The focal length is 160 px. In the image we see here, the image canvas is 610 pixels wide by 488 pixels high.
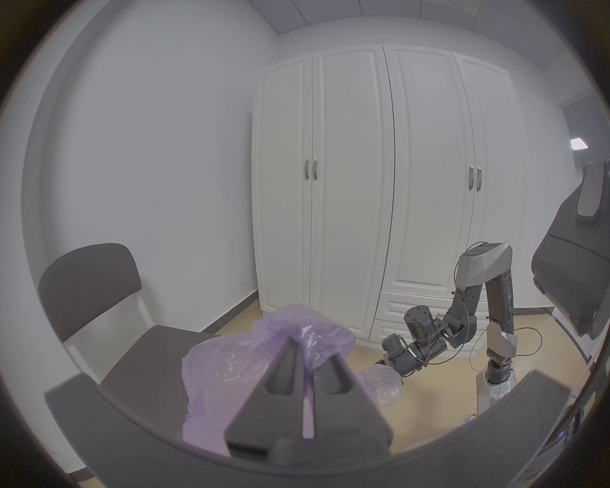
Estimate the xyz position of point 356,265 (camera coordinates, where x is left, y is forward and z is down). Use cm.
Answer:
(-27.1, 83.1, 10.9)

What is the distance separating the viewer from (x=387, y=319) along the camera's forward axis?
82.3 cm

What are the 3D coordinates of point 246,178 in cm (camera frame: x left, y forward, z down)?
(44.7, 117.8, -51.4)

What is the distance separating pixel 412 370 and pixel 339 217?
0.69 meters

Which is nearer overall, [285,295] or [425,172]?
[425,172]

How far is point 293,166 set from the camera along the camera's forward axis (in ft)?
2.72

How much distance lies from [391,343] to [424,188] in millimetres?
667

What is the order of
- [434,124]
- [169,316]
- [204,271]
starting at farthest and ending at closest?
1. [204,271]
2. [169,316]
3. [434,124]

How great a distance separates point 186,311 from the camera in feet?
2.65

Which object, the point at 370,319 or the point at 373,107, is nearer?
the point at 373,107

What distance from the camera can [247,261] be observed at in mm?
1311

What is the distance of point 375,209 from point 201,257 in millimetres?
1009

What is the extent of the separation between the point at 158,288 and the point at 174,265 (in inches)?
5.86

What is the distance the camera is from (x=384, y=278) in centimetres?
78.7

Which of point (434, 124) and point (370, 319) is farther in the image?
point (370, 319)

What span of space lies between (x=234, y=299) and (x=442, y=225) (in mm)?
1422

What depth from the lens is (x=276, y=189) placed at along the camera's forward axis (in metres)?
0.90

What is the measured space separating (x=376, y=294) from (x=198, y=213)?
1.10 meters

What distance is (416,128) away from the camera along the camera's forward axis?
21.82 inches

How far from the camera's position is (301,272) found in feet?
3.19

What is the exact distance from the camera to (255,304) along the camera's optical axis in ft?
4.61

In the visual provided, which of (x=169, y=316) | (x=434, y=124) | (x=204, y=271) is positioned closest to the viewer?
(x=434, y=124)

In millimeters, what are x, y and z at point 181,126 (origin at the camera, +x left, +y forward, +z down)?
(652, 625, -631)
